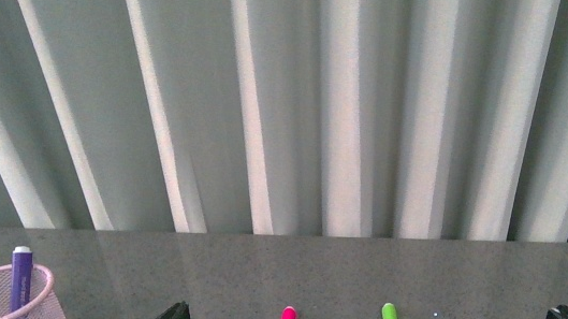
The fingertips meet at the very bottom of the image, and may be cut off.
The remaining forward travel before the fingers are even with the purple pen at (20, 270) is 24.5 cm.
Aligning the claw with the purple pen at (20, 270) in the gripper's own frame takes 29.6 cm to the left and 17.0 cm down.
